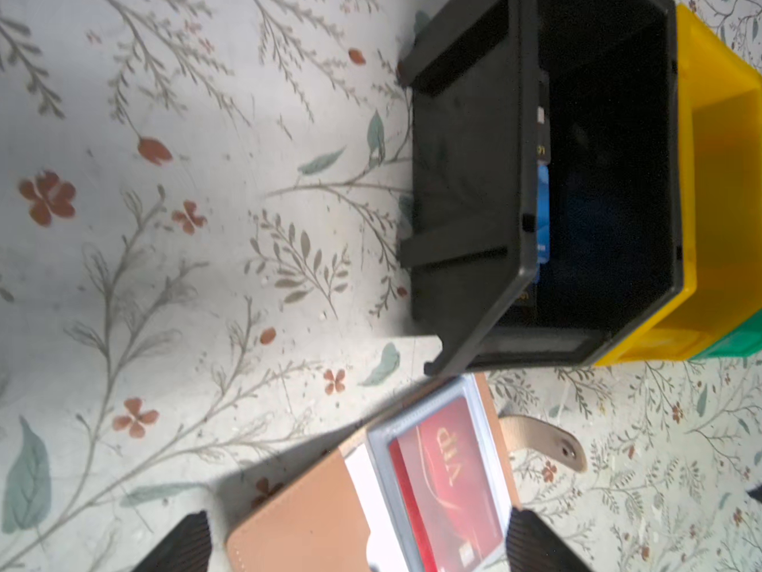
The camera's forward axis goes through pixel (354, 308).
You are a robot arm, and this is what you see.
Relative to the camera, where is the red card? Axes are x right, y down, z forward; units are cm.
(4.1, 6.7, 19.8)
